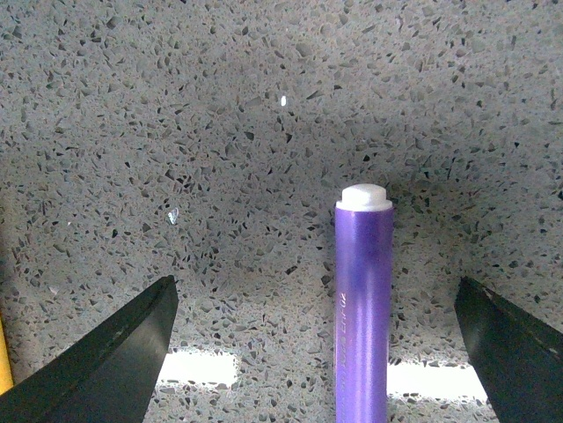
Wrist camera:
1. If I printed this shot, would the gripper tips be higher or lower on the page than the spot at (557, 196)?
lower
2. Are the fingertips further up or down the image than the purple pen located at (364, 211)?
down
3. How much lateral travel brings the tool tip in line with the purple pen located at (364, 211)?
1.2 cm to the right
